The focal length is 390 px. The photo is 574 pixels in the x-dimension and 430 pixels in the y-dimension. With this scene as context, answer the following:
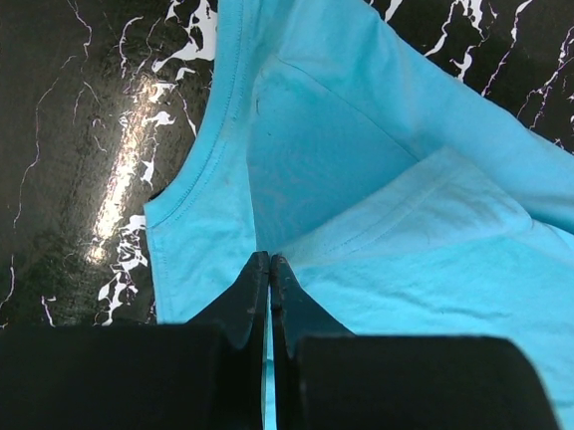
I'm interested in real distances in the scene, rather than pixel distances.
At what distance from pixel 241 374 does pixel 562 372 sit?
464mm

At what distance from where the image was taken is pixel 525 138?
0.295m

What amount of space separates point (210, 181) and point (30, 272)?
15.6 centimetres

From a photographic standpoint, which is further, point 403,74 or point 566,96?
point 566,96

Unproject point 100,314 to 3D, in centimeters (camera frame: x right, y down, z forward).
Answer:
(-15.1, 8.0, 30.7)

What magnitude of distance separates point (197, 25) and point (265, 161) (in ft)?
0.329

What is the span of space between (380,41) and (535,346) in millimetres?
321

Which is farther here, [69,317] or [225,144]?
[69,317]

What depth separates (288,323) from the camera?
3.21 inches

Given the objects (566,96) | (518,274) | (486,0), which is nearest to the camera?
(486,0)

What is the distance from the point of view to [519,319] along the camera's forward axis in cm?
36.1

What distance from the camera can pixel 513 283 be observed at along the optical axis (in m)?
0.346

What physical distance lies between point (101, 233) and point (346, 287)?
19.8 cm

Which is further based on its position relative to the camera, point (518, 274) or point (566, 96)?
point (518, 274)

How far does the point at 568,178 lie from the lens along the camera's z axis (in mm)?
312

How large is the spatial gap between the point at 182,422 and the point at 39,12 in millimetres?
291

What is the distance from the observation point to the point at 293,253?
0.300 metres

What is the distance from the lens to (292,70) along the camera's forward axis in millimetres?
258

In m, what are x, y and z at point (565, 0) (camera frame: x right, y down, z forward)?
(0.197, -0.152, 0.277)

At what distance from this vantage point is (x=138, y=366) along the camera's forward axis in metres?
0.031

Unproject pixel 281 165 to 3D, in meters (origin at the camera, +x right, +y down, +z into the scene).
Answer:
(-0.004, -0.036, 0.283)

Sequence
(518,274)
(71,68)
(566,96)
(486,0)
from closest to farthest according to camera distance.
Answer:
(71,68) → (486,0) → (566,96) → (518,274)

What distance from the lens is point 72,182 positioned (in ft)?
0.892
